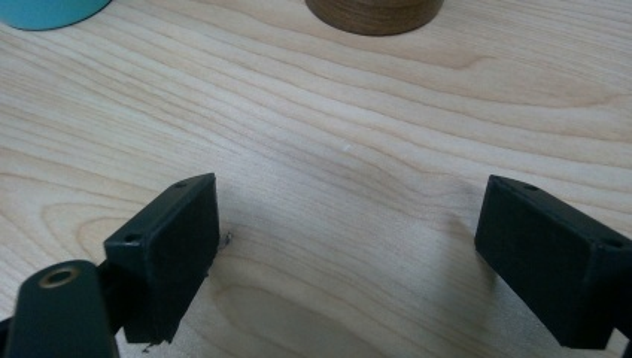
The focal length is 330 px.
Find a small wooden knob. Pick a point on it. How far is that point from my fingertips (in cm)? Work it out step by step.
Where the fingertips would meet: at (341, 197), depth: about 11.2 cm
Small wooden knob: at (374, 18), depth: about 13.6 cm
Ahead = object depth - fingertip depth = 13.6 - 11.2 = 2.4 cm
Right of the fingertips: about 1.6 cm
Down from the fingertips: about -7.4 cm
Total distance = sqrt(ahead^2 + right^2 + down^2) = sqrt(2.4^2 + 1.6^2 + (-7.4)^2) = 7.9 cm
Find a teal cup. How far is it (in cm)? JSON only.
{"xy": [54, 18], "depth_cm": 14.4}
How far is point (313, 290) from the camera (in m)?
0.09
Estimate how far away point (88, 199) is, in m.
0.11
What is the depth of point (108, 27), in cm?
14.8
